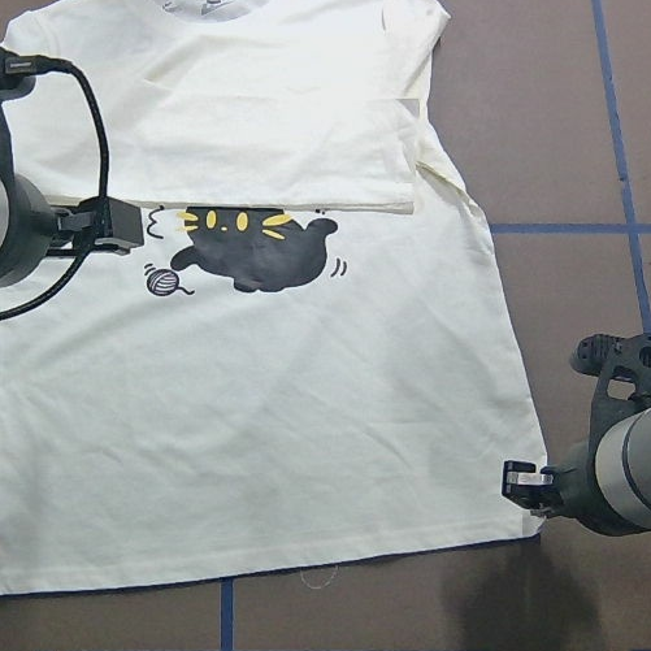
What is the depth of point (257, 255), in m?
0.89
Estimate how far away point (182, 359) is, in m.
0.85
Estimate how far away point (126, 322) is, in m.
0.86
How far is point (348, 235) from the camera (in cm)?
89.1
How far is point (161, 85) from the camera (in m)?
0.94
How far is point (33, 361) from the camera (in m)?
0.85
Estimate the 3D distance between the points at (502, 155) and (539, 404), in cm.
26.8
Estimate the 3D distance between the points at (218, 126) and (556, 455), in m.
0.46
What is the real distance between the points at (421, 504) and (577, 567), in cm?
14.4
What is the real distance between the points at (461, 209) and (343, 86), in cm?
18.3
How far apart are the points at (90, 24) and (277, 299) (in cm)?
38.1
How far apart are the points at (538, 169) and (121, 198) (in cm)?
42.4
